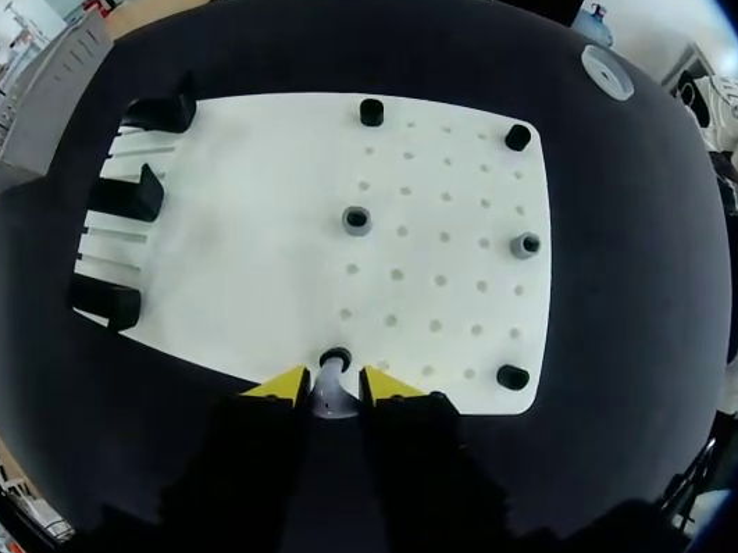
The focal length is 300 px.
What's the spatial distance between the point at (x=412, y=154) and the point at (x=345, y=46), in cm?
Estimated: 10.6 centimetres.

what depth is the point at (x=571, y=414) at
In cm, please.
Close to 12.4 centimetres.

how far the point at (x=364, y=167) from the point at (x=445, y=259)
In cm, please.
The distance is about 5.8 centimetres.

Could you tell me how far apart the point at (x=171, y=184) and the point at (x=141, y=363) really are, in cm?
approx 10.9 centimetres

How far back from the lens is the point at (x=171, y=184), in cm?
Depth: 13.7 centimetres.

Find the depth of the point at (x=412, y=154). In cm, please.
Somewhere near 13.7 centimetres.

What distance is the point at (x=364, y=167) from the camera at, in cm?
Depth: 13.6 centimetres.

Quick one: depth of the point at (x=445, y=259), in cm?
About 13.0 centimetres from the camera.

